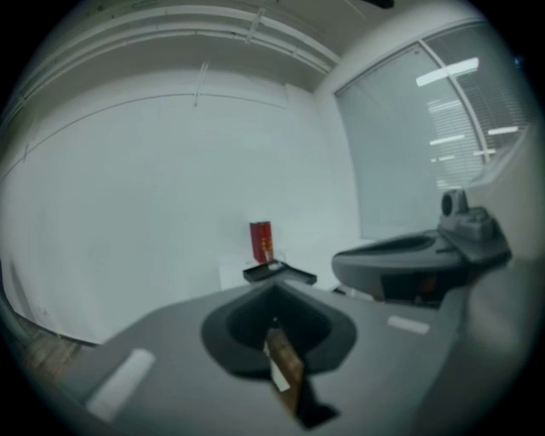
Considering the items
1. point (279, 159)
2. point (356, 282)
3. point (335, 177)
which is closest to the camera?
point (356, 282)

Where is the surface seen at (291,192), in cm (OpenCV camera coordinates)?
(15.1, -22.3, 106.6)

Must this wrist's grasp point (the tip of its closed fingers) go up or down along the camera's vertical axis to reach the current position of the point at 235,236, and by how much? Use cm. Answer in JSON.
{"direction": "down", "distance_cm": 7.1}

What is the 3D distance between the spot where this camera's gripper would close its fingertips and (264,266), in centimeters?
61.6

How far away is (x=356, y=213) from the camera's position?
1082 mm

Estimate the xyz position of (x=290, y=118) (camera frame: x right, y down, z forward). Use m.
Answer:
(0.168, -0.985, 1.078)

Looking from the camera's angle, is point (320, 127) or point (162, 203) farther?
point (320, 127)

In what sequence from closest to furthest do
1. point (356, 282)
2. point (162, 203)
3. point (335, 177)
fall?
1. point (356, 282)
2. point (162, 203)
3. point (335, 177)

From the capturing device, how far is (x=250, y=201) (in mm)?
914

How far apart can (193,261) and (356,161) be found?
5.055 feet

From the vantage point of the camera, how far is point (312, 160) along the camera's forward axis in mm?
1180

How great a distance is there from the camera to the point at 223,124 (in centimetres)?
81.3

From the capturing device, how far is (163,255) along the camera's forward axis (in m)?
0.651

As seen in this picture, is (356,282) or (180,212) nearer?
(356,282)

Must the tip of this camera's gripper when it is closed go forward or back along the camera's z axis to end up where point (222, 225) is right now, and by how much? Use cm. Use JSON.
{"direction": "forward", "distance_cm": 71.7}

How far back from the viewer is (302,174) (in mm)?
1120

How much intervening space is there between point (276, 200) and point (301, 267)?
0.543 meters

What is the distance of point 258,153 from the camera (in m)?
0.939

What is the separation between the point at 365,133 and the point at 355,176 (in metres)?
0.412

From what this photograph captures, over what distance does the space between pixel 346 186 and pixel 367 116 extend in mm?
700

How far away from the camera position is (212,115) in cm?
77.3

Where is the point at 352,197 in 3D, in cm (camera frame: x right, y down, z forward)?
(74.2, -20.1, 110.0)

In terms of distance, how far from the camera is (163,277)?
0.643 metres

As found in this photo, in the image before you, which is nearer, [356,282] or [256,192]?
[356,282]

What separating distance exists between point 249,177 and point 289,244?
626mm

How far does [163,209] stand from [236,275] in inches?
23.80

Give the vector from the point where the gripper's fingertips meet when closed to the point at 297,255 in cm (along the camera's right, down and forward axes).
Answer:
(15.7, 20.6, 74.9)
